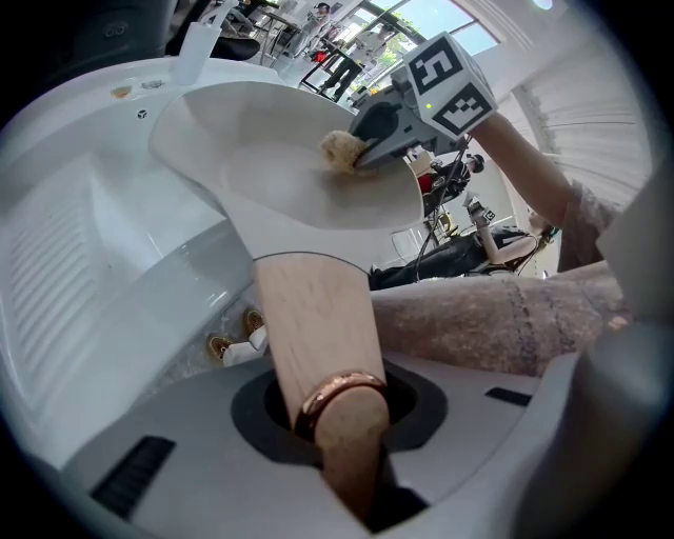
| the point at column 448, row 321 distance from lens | 3.0 inches |
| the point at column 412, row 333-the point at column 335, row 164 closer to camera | the point at column 412, row 333 |
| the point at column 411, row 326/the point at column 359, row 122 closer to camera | the point at column 411, row 326 |
